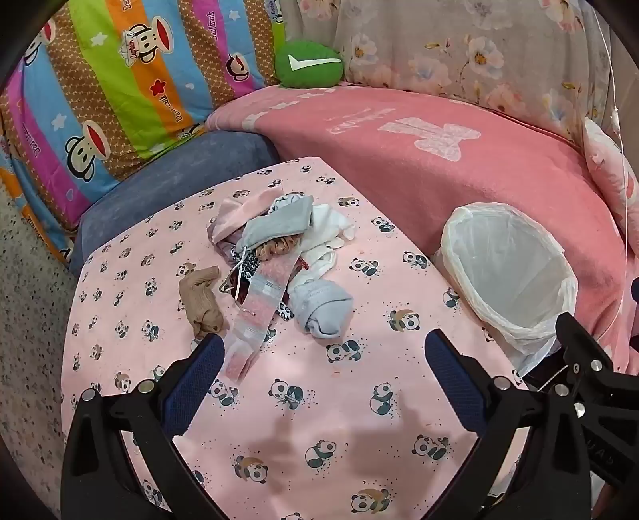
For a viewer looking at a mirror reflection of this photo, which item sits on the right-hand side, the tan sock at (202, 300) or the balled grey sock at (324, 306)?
the tan sock

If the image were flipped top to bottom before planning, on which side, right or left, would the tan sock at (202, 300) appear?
left

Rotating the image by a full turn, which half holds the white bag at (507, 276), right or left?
right

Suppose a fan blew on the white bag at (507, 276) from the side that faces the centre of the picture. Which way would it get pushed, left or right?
right

